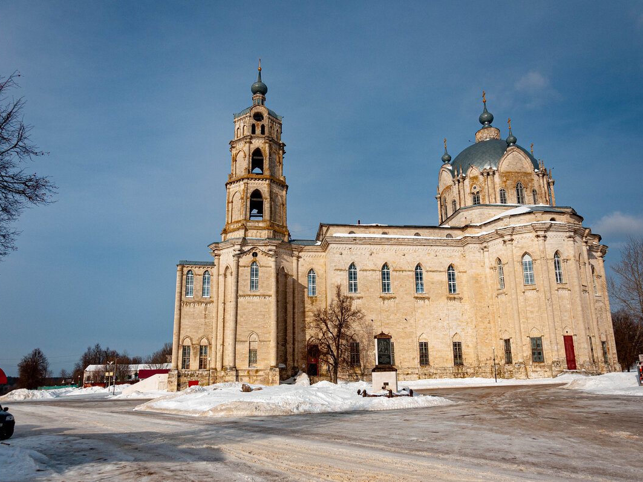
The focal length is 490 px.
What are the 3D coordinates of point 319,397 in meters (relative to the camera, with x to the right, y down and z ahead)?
(-0.08, 7.18, 22.44)

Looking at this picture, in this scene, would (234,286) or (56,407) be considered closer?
(56,407)

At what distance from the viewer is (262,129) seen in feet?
141

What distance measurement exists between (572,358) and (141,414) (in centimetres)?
3078

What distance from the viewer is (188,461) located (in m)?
9.74

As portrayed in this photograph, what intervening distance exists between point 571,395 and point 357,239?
72.0 feet

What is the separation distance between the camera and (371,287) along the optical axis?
41.5 m

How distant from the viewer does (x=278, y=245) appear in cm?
4000

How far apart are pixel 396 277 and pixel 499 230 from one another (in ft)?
30.9

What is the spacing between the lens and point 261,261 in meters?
39.6

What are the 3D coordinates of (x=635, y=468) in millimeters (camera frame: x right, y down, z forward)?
(5479, 3970, 8464)

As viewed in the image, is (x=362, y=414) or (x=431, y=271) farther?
(x=431, y=271)

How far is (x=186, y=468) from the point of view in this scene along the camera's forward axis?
9.09 metres

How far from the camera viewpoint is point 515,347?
3844 centimetres

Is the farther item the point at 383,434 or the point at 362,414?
the point at 362,414

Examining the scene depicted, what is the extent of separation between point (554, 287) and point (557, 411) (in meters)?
23.2

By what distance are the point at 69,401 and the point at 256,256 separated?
58.9 feet

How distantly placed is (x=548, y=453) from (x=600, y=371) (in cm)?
3190

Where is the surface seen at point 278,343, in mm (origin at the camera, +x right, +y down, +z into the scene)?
(-3427, 8200, 38904)

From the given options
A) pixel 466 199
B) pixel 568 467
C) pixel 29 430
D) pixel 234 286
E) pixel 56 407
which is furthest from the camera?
pixel 466 199

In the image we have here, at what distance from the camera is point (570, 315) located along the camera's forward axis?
37597 millimetres

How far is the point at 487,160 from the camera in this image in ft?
160

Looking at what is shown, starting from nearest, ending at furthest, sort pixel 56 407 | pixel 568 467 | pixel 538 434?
1. pixel 568 467
2. pixel 538 434
3. pixel 56 407
